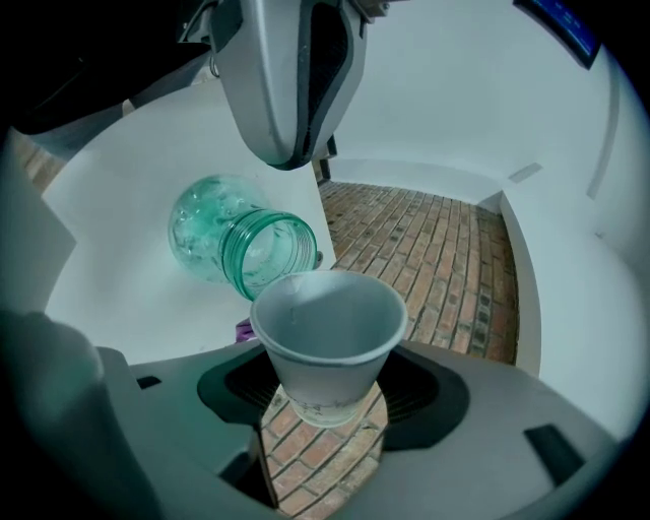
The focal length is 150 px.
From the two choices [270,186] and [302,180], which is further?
[302,180]

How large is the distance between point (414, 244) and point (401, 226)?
135 mm

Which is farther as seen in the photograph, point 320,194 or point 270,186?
point 320,194

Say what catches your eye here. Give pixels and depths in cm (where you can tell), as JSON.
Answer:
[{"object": "cup", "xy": [326, 326], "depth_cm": 10.1}, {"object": "jar", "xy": [245, 249]}]

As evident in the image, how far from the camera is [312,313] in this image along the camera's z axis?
0.10 meters

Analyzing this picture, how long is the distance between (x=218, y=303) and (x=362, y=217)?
759mm

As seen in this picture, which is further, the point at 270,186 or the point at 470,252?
the point at 470,252

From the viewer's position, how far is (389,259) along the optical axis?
1.908 feet

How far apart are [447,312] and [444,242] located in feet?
1.13

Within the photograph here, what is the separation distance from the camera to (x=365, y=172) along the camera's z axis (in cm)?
114.2

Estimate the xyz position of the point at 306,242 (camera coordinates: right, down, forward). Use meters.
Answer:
(-0.017, -0.017, 0.118)

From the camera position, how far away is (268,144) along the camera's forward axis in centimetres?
4.9

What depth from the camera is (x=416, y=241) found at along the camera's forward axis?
0.62m

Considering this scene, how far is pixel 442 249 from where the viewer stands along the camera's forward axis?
562 millimetres

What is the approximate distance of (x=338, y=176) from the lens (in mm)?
1316

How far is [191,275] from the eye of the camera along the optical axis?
231 millimetres

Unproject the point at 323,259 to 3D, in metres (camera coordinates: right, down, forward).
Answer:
(-0.015, -0.015, 0.552)

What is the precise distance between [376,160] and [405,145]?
0.829ft
